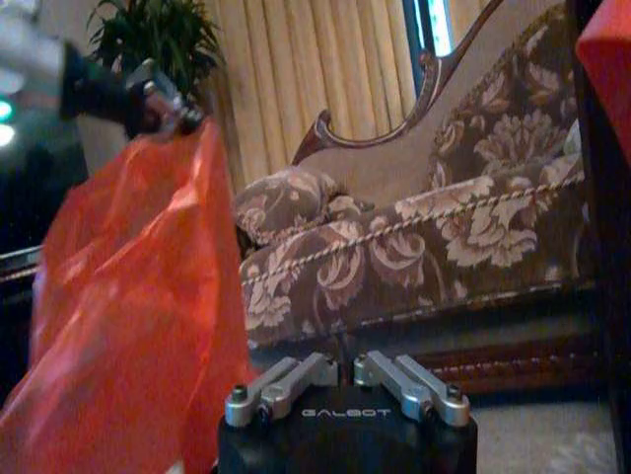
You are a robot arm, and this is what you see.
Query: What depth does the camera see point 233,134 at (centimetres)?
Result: Around 264 centimetres.
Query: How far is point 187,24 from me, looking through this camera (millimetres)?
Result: Around 1919 millimetres.
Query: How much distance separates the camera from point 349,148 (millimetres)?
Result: Around 1782 millimetres.
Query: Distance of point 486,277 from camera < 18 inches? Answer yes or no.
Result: No.
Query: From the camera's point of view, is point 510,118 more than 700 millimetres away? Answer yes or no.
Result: Yes.
